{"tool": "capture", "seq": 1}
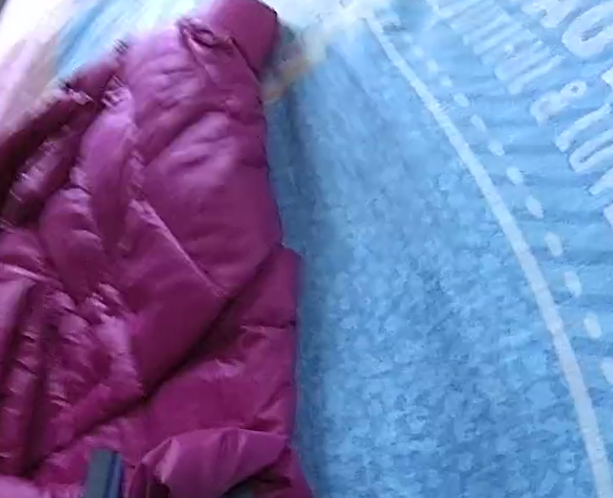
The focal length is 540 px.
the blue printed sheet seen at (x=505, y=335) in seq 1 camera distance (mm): 126
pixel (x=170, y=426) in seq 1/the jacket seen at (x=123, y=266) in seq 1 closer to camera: pixel (x=170, y=426) in seq 1
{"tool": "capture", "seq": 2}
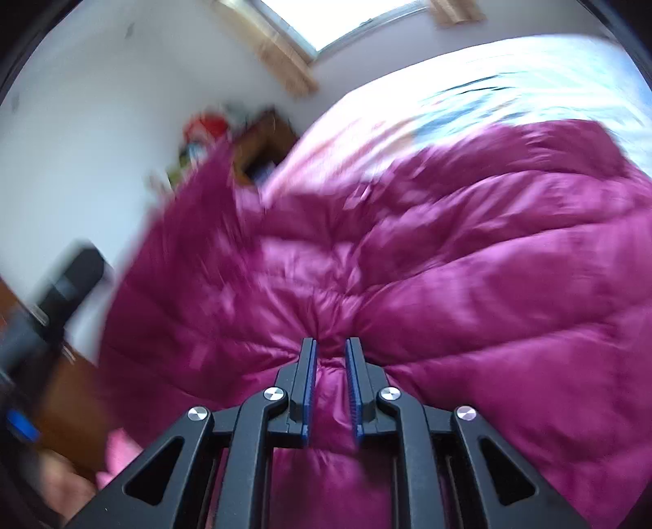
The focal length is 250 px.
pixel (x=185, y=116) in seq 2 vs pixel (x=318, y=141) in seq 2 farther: pixel (x=185, y=116) in seq 2
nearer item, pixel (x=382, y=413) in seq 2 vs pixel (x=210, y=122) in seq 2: pixel (x=382, y=413) in seq 2
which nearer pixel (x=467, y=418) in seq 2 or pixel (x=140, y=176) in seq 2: pixel (x=467, y=418) in seq 2
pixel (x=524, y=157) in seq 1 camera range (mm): 144
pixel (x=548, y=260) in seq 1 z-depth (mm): 128
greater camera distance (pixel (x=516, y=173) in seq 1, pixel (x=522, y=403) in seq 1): pixel (x=516, y=173) in seq 1
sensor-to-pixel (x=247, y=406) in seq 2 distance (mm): 71
